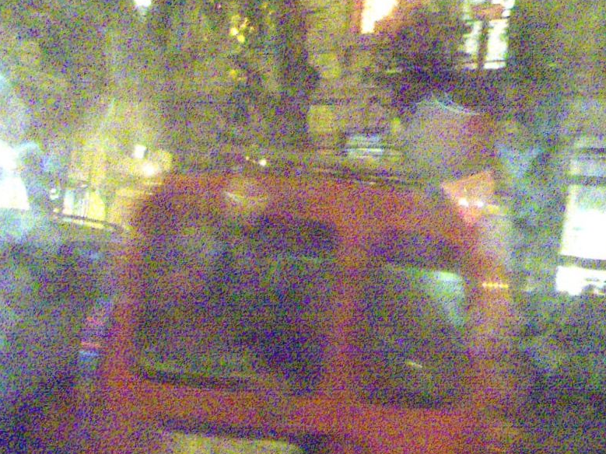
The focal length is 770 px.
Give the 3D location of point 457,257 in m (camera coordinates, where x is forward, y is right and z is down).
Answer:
(2.54, 0.52, 0.09)

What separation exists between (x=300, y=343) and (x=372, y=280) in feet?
0.99

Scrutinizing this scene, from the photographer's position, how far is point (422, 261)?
2537 millimetres

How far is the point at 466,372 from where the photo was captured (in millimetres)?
2435

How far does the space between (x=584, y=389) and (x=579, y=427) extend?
0.39 metres

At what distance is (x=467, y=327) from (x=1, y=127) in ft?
40.5

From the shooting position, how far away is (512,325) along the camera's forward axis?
2.48 meters

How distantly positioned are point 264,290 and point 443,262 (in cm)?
59

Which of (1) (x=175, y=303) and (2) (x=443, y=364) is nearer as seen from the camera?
(2) (x=443, y=364)

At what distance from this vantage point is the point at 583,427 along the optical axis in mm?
6877

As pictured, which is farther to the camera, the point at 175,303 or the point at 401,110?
the point at 175,303

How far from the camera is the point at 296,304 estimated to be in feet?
8.30

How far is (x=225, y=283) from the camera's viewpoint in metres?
2.58

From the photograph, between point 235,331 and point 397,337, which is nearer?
point 397,337

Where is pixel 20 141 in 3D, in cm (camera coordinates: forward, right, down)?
(1510, -486, -140)

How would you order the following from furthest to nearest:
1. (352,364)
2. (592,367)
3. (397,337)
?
(592,367)
(397,337)
(352,364)

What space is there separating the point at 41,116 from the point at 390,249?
12671 mm

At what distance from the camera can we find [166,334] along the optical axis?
109 inches

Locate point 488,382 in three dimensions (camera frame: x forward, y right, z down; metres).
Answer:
(2.43, 0.61, 0.49)

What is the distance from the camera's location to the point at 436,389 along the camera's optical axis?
9.72ft

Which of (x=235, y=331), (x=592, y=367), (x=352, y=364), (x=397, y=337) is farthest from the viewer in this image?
(x=592, y=367)

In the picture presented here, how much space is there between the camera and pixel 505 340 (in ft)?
8.04

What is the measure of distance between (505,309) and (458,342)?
0.20 meters
